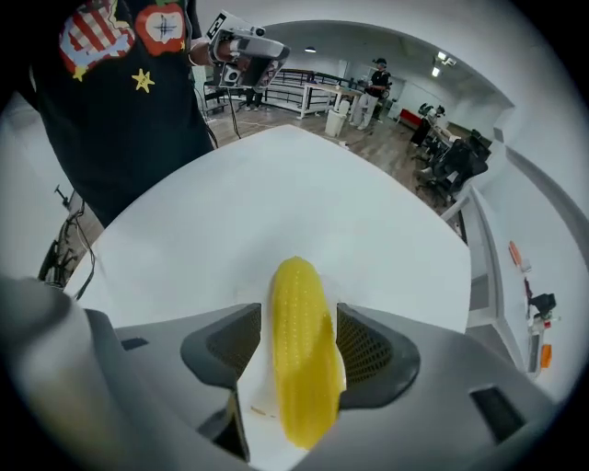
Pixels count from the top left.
> If I'm looking through this camera, how far away is the surface at <167, 246> in inches?
about 6.7 in
> Is the surface at <361, 125> located more distant from the camera compared to the surface at <343, 253>? Yes or no?
yes
> Tell me how far into the scene the surface at <297, 224> sits, measured from the camera. Use inches.
about 8.2 in
> If I'm looking through this camera, how far away is the surface at <415, 208> in inches?
about 10.2 in
